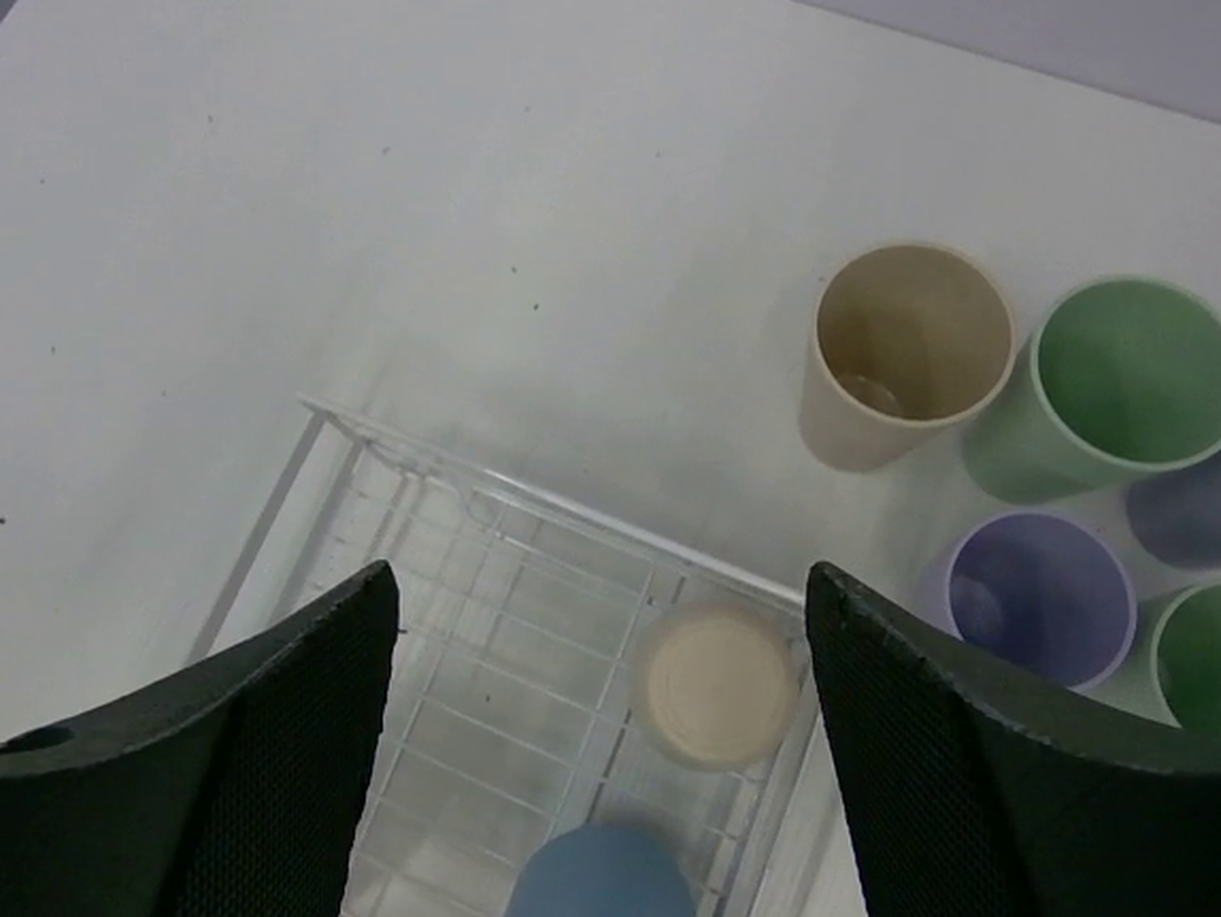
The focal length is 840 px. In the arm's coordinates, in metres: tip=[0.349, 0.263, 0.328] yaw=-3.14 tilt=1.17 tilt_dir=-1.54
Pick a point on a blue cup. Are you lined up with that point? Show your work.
Blue cup: pixel (600, 905)
Spot straight below the gripper: (638, 657)
Error right in the image ≈ -0.016 m
Error up in the image ≈ -0.086 m
Image right, in the arm's axes = (cos(yaw), sin(yaw)) = (cos(-3.14), sin(-3.14)) = (-1.000, -0.002)
Image up, in the arm's axes = (-sin(yaw), cos(yaw)) = (0.002, -1.000)
Move = error right · image right + error up · image up = -0.016 · (-1.000, -0.002) + (-0.086) · (0.002, -1.000) = (0.016, 0.086) m
New position = tip + move = (0.349, 0.263) + (0.016, 0.086) = (0.365, 0.349) m
Distance to move = √(0.016² + 0.086²) = 0.087 m
Lined up (within 0.02 m)? 0.087 ≥ 0.02, so no
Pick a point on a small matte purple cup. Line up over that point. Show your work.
Small matte purple cup: pixel (1030, 590)
Spot straight below the gripper: (638, 657)
Error right in the image ≈ 0.191 m
Error up in the image ≈ 0.038 m
Image right, in the arm's axes = (cos(yaw), sin(yaw)) = (cos(-3.14), sin(-3.14)) = (-1.000, -0.002)
Image up, in the arm's axes = (-sin(yaw), cos(yaw)) = (0.002, -1.000)
Move = error right · image right + error up · image up = 0.191 · (-1.000, -0.002) + 0.038 · (0.002, -1.000) = (-0.191, -0.038) m
New position = tip + move = (0.349, 0.263) + (-0.191, -0.038) = (0.158, 0.225) m
Distance to move = √((-0.191)² + (-0.038)²) = 0.195 m
Already lined up (within 0.02 m)? 0.195 ≥ 0.02, so no
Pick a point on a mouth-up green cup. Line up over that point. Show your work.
Mouth-up green cup: pixel (1126, 390)
Spot straight below the gripper: (638, 657)
Error right in the image ≈ 0.236 m
Error up in the image ≈ 0.128 m
Image right, in the arm's axes = (cos(yaw), sin(yaw)) = (cos(-3.14), sin(-3.14)) = (-1.000, -0.002)
Image up, in the arm's axes = (-sin(yaw), cos(yaw)) = (0.002, -1.000)
Move = error right · image right + error up · image up = 0.236 · (-1.000, -0.002) + 0.128 · (0.002, -1.000) = (-0.236, -0.128) m
New position = tip + move = (0.349, 0.263) + (-0.236, -0.128) = (0.113, 0.135) m
Distance to move = √((-0.236)² + (-0.128)²) = 0.268 m
Already lined up (within 0.02 m)? 0.268 ≥ 0.02, so no
